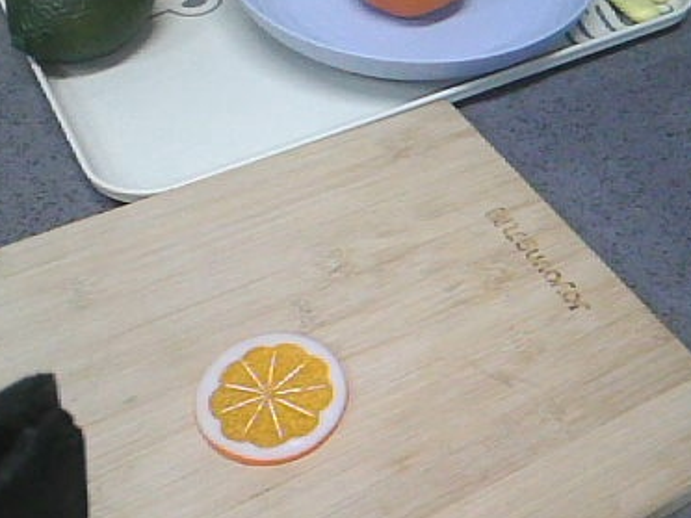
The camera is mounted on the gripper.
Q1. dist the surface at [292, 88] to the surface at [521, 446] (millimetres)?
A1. Best guess: 258 mm.

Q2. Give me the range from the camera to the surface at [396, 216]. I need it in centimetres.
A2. It's 41.9 cm away.

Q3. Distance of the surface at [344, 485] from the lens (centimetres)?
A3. The camera is 32.9 cm from the surface at [344, 485].

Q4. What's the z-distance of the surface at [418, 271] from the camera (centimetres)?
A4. It's 39.5 cm away.

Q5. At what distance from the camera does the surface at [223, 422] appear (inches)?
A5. Depth: 13.6 in.

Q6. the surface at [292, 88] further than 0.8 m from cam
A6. No.

